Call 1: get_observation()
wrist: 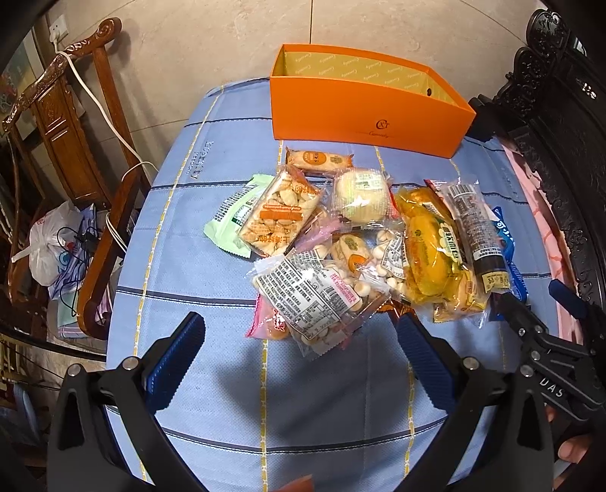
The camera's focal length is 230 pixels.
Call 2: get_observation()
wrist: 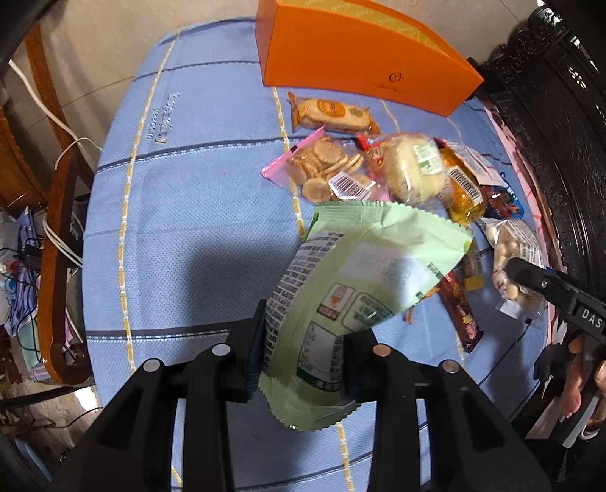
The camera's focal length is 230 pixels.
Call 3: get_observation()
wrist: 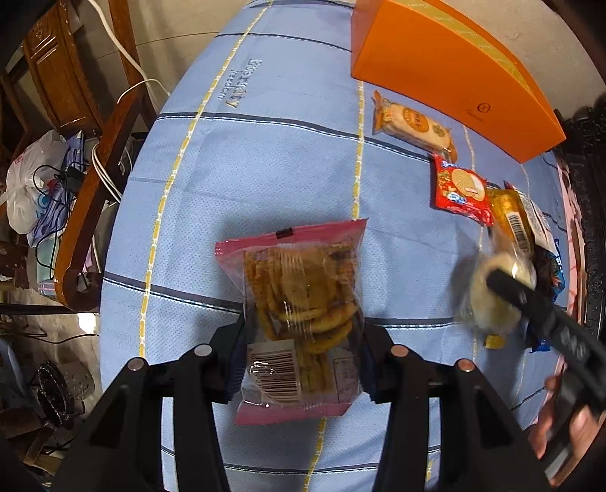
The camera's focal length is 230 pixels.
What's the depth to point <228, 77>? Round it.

19 centimetres

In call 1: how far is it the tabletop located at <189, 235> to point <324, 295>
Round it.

19 centimetres

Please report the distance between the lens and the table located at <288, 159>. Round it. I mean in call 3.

19 centimetres

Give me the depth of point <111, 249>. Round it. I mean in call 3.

15 centimetres

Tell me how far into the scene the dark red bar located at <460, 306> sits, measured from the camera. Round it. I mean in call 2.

20 centimetres

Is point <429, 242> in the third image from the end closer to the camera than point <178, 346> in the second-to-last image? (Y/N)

N

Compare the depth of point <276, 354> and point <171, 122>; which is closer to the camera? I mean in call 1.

point <276, 354>

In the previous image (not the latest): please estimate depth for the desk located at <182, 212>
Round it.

18 centimetres

